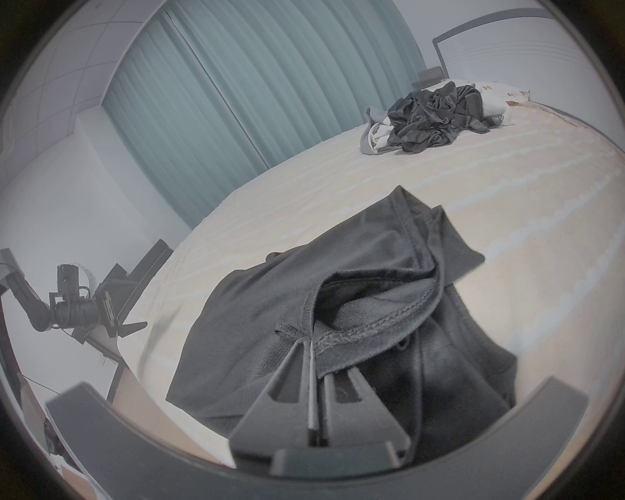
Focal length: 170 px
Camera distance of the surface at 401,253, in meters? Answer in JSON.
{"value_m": 0.130}

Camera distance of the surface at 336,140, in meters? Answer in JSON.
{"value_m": 0.845}

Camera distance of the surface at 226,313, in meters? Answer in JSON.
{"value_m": 0.173}

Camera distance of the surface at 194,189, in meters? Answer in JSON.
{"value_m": 1.764}

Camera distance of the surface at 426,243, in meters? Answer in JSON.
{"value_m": 0.126}

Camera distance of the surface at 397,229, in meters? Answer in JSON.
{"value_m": 0.148}

